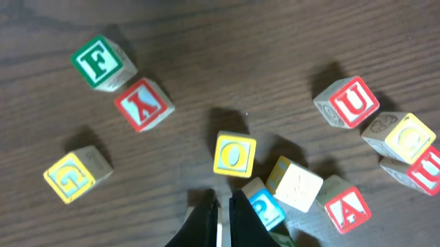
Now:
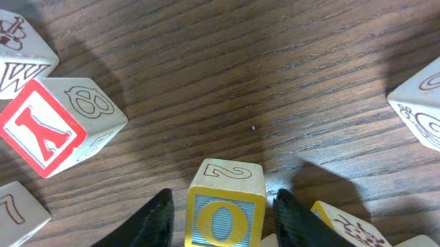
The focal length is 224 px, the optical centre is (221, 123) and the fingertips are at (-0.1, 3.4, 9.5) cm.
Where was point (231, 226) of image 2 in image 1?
[238, 157]
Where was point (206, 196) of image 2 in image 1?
[226, 140]
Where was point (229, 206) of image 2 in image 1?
[238, 146]
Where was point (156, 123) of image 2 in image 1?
[192, 110]
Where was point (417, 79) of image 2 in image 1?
[324, 91]
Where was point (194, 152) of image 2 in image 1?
[213, 127]
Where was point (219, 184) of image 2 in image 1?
[233, 135]
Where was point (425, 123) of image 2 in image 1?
[327, 110]
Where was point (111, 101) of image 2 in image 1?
[166, 96]
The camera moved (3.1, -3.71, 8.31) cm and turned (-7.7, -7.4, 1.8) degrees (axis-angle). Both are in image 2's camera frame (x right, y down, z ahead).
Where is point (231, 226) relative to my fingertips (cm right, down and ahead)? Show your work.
In image 1: (238, 157)
Lens distortion: small
Without the rotation = (238, 157) rotated by (7.7, 7.4, -1.8) degrees = (268, 126)
Disparity in y = 126 − 226 = -100 px
Pixels from centre = 126 − 123 = 3 px
Depth = (focal length × move down − pixels from centre × move ahead) / disparity = (224 × (-3.71) − 3 × 8.31) / (-100) = (-831.04 − 24.93) / (-100) = -855.97 / (-100) = 8.6 cm
Right of the camera = (x − centre x) × depth / focal length = (231 − 221) × 8.6 / 224 = 0.4 cm
Down from the camera = (y − centre y) × depth / focal length = (226 − 123) × 8.6 / 224 = 4.0 cm
Offset = (right, down, depth) − fingertips = (0.4, 4.0, 8.6) − (-0.1, 3.4, 9.5) = (0.5, 0.6, -0.9) cm
Between the fingers? yes
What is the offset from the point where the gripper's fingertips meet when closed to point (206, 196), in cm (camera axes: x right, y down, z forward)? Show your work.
In image 1: (226, 140)
Lens distortion: small
Without the rotation = (226, 140) rotated by (7.7, 7.4, -1.8) degrees = (255, 109)
Disparity in y = 109 − 196 = -87 px
Pixels from centre = 109 − 123 = -14 px
Depth = (focal length × move down − pixels from centre × move ahead) / disparity = (224 × (-3.71) − (-14) × 8.31) / (-87) = (-831.04 − (-116.34)) / (-87) = -714.7 / (-87) = 8.2 cm
Right of the camera = (x − centre x) × depth / focal length = (206 − 221) × 8.2 / 224 = -0.5 cm
Down from the camera = (y − centre y) × depth / focal length = (196 − 123) × 8.2 / 224 = 2.7 cm
Offset = (right, down, depth) − fingertips = (-0.5, 2.7, 8.2) − (-0.1, 3.4, 9.5) = (-0.4, -0.7, -1.3) cm
Between the fingers? maybe
